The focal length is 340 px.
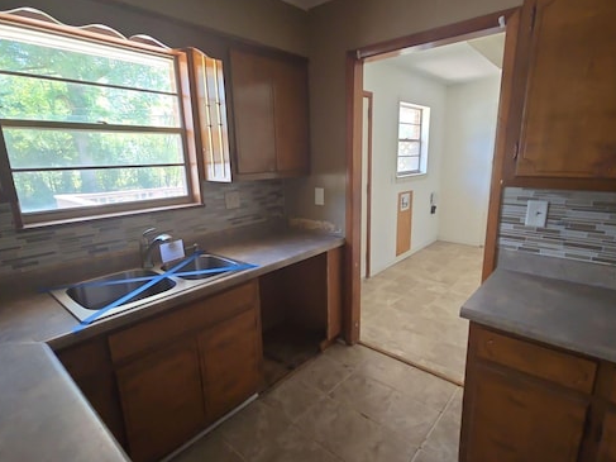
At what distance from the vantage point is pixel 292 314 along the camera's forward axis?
2847 mm

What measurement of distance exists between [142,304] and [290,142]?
146 cm

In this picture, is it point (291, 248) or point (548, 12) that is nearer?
point (548, 12)

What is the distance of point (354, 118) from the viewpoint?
2307mm

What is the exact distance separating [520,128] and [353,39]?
4.19ft

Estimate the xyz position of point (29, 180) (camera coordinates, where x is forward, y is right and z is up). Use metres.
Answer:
(1.72, -1.33, 0.24)

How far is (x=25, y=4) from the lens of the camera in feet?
4.73

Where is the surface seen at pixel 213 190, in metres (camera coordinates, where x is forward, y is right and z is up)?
(2.34, -0.63, 0.27)

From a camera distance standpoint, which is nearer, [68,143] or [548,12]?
[548,12]

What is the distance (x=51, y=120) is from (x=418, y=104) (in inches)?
158

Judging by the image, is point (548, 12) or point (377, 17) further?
point (377, 17)

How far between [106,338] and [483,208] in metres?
5.01

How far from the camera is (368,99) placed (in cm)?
358

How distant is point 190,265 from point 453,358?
6.35 feet

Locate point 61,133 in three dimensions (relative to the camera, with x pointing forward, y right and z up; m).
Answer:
(1.80, -1.23, 0.49)

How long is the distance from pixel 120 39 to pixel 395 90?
298cm

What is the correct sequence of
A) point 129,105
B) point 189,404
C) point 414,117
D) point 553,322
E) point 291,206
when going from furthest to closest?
1. point 414,117
2. point 291,206
3. point 129,105
4. point 189,404
5. point 553,322

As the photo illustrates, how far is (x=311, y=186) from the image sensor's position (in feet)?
8.56

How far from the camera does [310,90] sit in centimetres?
250

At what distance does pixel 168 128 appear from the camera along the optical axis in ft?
7.18

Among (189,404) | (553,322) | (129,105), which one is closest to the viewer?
(553,322)

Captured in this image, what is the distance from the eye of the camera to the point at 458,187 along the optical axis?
524cm

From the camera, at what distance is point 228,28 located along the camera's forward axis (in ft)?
6.62
